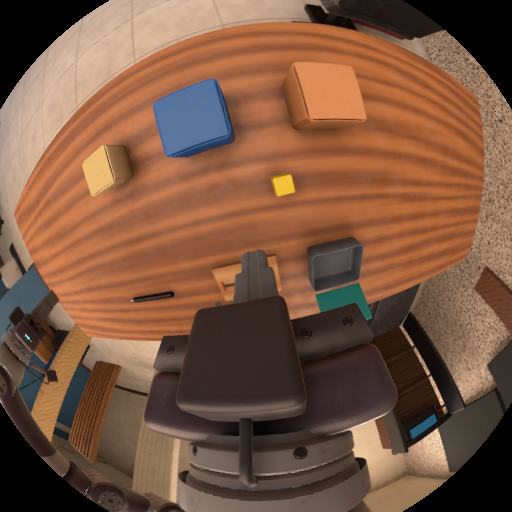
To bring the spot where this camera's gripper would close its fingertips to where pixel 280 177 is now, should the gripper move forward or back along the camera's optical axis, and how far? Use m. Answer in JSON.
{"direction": "forward", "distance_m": 0.085}

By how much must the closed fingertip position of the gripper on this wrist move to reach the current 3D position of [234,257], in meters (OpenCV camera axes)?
(-0.042, -0.004, 0.185)

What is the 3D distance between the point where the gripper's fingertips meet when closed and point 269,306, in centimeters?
10.7

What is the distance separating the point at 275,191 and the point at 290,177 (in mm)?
32

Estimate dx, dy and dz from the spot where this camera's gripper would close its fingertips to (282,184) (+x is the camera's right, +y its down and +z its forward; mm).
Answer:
(39, -113, 90)

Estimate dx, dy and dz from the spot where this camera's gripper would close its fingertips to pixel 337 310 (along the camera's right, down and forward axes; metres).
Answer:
(0.034, 0.016, -0.091)

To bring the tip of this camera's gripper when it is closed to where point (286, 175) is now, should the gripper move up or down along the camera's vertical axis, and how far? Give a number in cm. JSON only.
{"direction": "up", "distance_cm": 12.6}

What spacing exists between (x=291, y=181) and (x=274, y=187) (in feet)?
0.090

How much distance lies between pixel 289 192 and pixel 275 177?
1.23 inches

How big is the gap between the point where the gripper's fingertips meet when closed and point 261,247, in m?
0.178

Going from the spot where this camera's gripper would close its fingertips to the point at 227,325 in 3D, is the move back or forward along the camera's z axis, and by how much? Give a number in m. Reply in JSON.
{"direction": "back", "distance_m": 0.110}

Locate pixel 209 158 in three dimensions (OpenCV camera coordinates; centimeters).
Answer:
(-7.4, -15.6, 24.9)

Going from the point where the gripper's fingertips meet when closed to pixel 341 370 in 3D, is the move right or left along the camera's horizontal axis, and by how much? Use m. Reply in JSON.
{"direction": "right", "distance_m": 0.028}

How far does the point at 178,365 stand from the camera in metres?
0.060

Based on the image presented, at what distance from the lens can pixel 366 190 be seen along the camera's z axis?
27.9 centimetres

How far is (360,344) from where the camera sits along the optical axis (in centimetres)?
5.3

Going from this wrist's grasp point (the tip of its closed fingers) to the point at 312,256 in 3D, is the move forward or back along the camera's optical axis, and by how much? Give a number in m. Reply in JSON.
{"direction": "forward", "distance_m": 0.147}

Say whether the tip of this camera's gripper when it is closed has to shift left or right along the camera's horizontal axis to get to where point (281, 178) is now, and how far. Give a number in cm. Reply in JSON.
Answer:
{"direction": "right", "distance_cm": 3.7}

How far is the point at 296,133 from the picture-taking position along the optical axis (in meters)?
0.232

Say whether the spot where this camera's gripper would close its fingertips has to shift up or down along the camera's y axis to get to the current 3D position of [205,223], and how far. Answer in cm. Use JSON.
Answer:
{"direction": "up", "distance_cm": 6.5}
